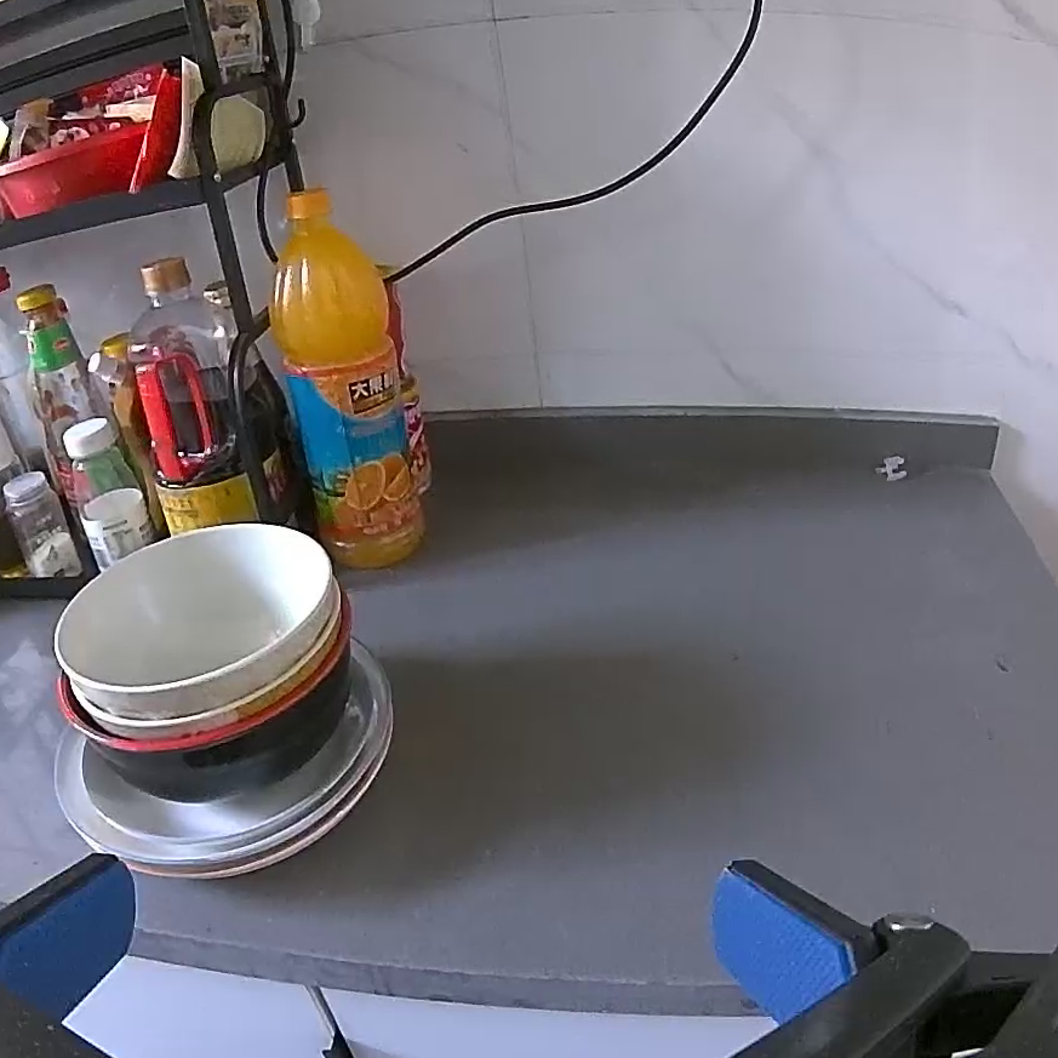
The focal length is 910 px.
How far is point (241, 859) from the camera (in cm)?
45.8
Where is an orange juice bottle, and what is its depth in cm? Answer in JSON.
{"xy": [331, 302], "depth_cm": 58.0}
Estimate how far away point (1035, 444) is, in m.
0.686
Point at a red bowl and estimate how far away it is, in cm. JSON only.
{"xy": [95, 166], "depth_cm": 54.8}
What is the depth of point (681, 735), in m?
0.526
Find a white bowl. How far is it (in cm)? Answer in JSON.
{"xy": [189, 625], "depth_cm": 53.5}
